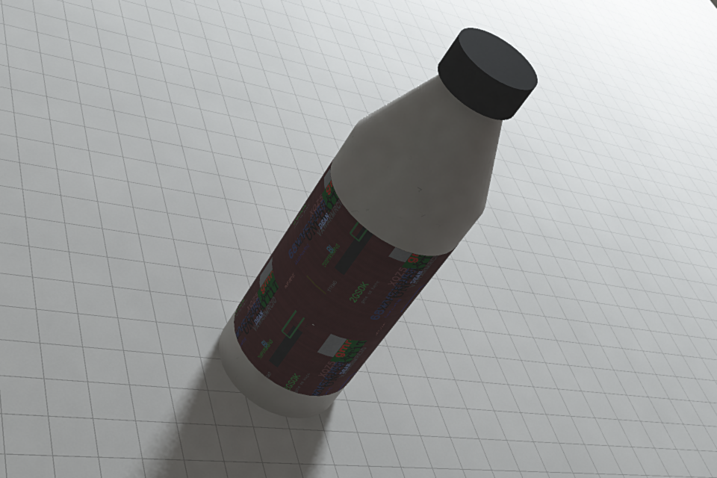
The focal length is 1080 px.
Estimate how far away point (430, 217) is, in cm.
35.4
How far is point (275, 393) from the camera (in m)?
0.41
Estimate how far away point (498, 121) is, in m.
0.35
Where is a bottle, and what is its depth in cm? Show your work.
Pixel: (375, 230)
Edge pixels: (322, 177), (438, 268)
Size in the image = √((438 - 322)² + (268 - 177)²) = 147 px
Actual size ≈ 5.2 cm
Depth = focal length · actual size / size in the image = 1080 · 5.2 / 147 = 38.2 cm
